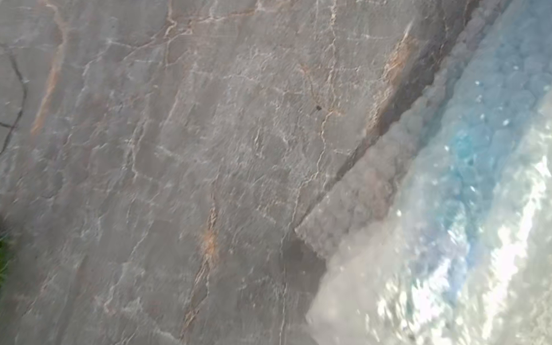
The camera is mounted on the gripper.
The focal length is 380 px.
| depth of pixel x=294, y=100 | 253 millimeters |
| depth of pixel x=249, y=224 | 251 millimeters |
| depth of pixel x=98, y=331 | 266 millimeters |
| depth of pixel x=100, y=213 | 277 millimeters |
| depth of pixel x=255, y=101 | 259 millimeters |
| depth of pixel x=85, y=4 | 304 millimeters |
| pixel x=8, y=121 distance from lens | 306 millimeters |
